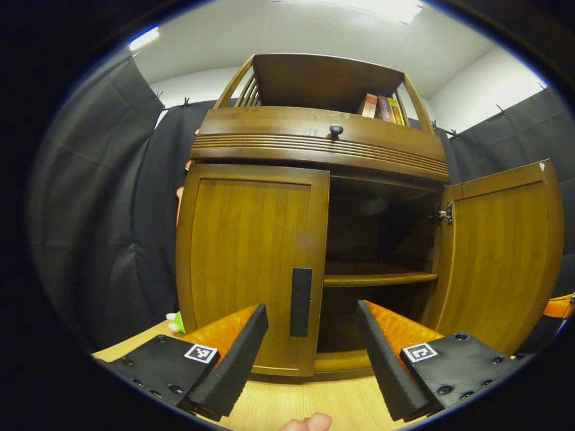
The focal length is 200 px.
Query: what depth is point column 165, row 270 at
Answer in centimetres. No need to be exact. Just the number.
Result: 88
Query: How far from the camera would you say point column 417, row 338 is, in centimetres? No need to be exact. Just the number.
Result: 7
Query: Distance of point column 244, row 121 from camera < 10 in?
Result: No
